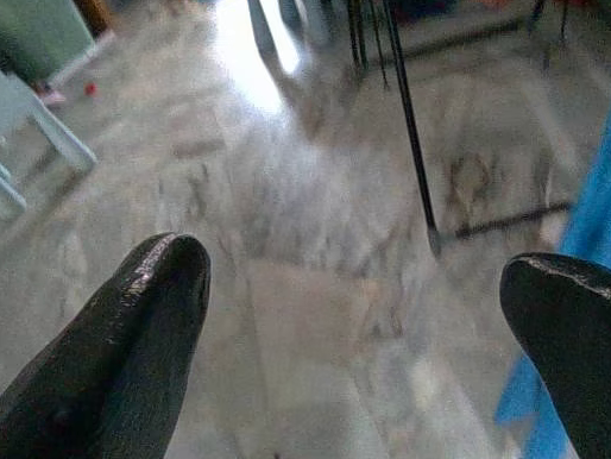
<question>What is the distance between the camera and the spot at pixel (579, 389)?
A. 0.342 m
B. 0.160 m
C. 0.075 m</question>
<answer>C.</answer>
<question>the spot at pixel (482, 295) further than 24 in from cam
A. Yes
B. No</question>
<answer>A.</answer>
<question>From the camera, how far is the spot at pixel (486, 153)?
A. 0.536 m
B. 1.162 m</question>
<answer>B.</answer>
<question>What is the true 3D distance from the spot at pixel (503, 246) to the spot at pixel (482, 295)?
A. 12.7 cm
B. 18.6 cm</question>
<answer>A.</answer>
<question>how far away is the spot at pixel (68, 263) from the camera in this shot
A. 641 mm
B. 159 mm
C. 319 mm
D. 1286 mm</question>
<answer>D.</answer>
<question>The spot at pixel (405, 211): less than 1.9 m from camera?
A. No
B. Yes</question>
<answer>B.</answer>
